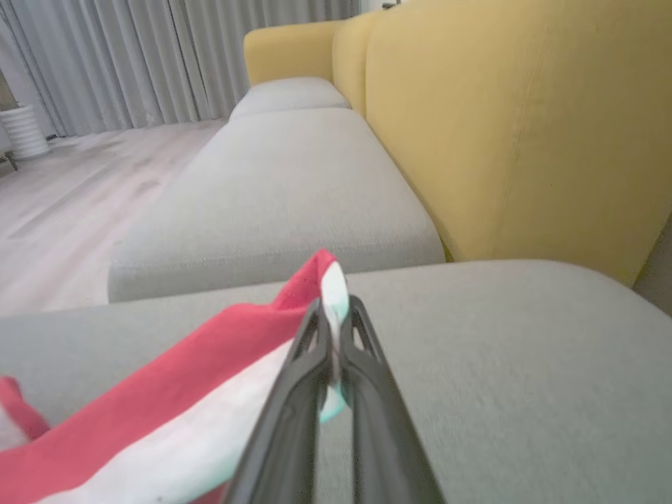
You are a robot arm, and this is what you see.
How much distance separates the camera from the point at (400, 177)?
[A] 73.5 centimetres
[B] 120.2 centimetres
A
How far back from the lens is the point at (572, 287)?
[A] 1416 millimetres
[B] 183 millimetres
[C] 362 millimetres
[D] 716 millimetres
C
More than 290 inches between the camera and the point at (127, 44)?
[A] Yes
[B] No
B
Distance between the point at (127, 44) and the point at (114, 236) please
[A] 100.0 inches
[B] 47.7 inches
A
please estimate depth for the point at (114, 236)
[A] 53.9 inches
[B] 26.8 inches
A
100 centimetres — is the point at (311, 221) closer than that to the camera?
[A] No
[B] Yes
B
